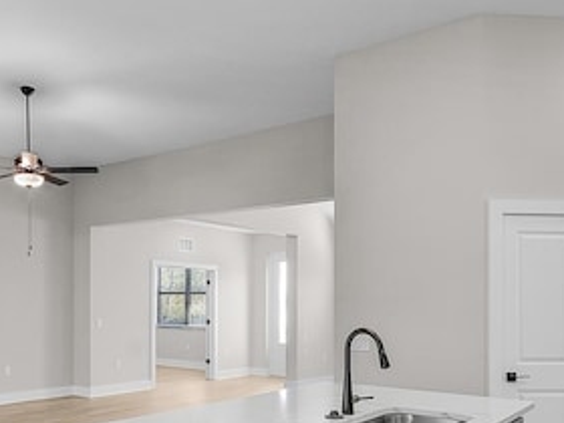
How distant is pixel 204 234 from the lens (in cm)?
1114

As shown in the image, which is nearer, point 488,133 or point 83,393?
point 488,133

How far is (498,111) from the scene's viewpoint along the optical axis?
4.50 m

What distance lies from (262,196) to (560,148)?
10.7ft

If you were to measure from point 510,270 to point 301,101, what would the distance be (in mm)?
2666

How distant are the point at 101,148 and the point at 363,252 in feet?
13.6

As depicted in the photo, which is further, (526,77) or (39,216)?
(39,216)

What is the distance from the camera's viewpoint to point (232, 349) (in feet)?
37.6

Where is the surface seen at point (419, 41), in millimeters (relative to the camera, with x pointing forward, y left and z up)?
(4750, -937, 1168)

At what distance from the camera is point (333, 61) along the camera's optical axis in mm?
5205

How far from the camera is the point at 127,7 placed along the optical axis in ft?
13.6

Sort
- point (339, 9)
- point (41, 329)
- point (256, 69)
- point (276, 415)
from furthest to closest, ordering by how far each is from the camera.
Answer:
point (41, 329), point (256, 69), point (339, 9), point (276, 415)

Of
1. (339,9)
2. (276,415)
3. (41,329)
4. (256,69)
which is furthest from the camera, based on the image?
(41,329)

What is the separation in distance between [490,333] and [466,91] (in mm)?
1636

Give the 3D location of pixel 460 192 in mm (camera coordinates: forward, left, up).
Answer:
(4491, -1188, 106)

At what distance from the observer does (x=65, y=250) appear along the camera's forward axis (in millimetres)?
8568

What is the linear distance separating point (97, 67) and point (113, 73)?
0.18 metres

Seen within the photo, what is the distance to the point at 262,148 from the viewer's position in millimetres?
7105

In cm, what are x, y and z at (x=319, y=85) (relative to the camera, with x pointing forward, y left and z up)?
(574, -29, 107)

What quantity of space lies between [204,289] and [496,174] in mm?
8825

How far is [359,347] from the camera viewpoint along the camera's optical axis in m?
4.68

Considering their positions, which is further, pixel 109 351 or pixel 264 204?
pixel 109 351

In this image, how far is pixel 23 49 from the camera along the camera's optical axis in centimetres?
466
